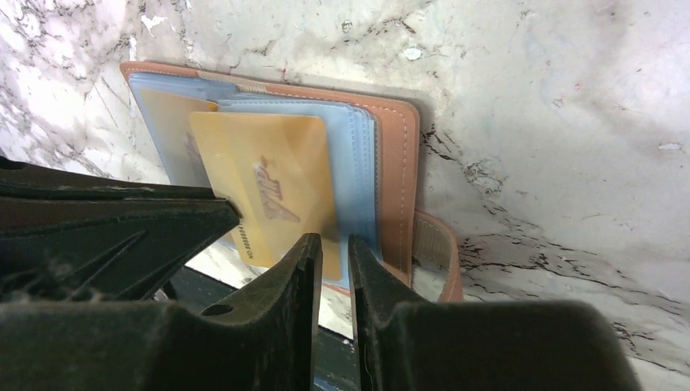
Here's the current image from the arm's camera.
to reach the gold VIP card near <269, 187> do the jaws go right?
no
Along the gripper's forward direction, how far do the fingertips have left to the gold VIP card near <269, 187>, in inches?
0.7
